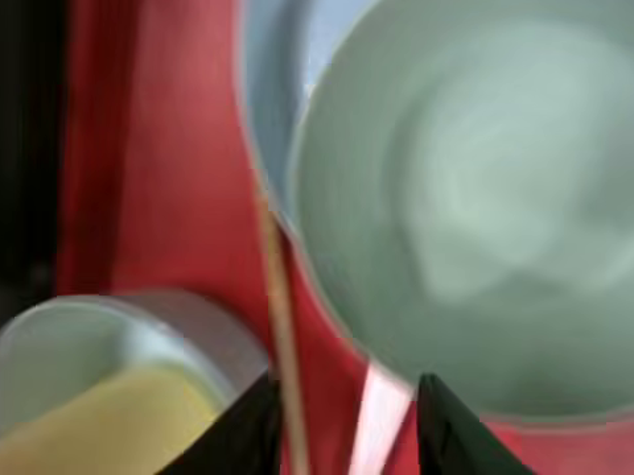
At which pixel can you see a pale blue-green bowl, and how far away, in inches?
(525, 198), 5 inches
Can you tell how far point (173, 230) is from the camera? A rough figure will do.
7 inches
